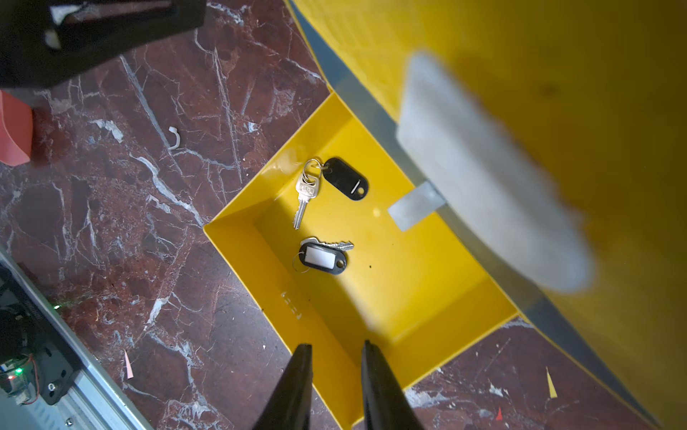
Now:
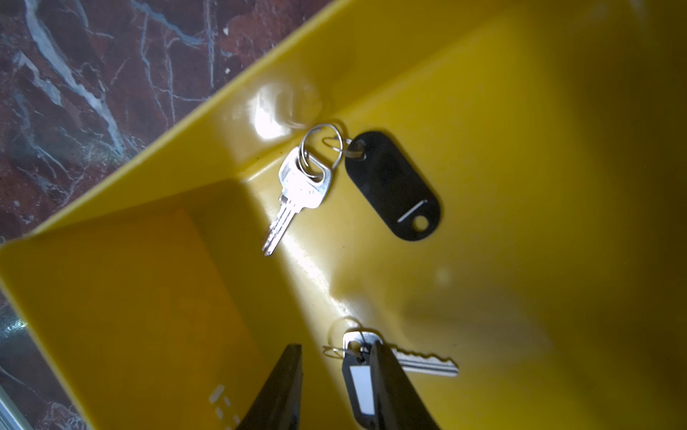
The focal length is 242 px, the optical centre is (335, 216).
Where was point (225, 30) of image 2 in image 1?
[244, 159]
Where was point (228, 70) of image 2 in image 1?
[247, 174]
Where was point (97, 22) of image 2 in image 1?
[186, 172]
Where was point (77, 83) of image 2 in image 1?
[178, 200]
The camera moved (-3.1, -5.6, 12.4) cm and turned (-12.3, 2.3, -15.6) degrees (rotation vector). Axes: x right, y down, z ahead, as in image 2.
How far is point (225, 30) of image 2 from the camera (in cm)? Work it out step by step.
Same point in image 1: (244, 159)
Lens distortion: small, but non-square pixels can throw off triangulation
Depth by eye ~ 11.0 cm
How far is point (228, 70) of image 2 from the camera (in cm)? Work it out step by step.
Same point in image 1: (247, 174)
Lens distortion: small, but non-square pixels can throw off triangulation
Depth by eye ~ 11.4 cm
